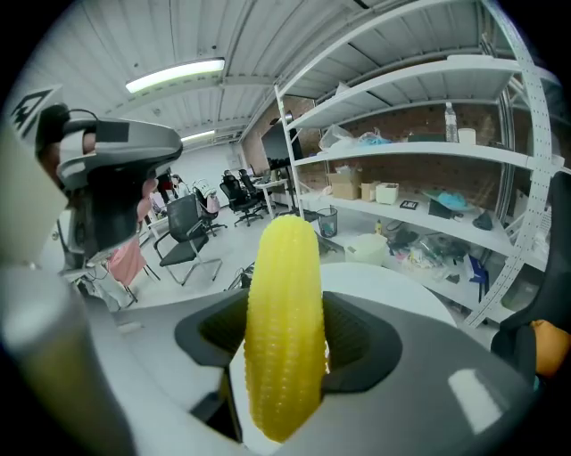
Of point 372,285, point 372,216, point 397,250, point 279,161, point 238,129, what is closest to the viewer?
point 372,285

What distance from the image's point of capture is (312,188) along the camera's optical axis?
2.27 metres

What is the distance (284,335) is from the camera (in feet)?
0.21

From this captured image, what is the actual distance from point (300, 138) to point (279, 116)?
0.76 m

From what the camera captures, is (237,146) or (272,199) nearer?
(272,199)

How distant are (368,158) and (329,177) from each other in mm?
591

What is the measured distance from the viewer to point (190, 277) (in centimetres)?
145.2

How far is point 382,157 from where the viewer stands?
3.617 feet

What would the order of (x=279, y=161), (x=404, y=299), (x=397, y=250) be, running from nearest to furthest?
(x=404, y=299)
(x=397, y=250)
(x=279, y=161)

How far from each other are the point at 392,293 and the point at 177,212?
1.93 m

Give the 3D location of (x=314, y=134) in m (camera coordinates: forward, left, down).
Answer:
(1.724, -0.394, -1.340)

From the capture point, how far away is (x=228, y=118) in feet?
9.73

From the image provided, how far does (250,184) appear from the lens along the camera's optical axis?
9.315 ft

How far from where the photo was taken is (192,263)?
1758 mm

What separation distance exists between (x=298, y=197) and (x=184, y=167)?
4803 millimetres

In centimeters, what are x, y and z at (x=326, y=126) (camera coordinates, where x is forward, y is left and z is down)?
(143.4, -48.6, -125.7)

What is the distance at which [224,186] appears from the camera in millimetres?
2596

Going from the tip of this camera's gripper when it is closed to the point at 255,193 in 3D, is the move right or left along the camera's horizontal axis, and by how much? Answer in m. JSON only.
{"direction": "left", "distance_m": 0.713}

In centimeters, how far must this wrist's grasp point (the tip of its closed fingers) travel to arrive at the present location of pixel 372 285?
32.0

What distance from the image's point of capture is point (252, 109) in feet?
9.28

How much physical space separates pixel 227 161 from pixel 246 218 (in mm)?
3138

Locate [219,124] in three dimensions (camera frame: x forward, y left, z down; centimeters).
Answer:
(298.2, 188.7, -285.8)

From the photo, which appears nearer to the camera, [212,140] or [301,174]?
[301,174]

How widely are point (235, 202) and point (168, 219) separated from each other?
139.2cm

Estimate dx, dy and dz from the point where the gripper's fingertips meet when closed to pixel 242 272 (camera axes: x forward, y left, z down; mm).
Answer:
(1069, 414, 382)

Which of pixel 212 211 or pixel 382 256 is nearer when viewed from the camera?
pixel 382 256

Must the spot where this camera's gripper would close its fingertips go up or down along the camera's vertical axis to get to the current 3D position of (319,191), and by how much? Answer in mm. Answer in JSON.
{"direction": "up", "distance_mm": 489}
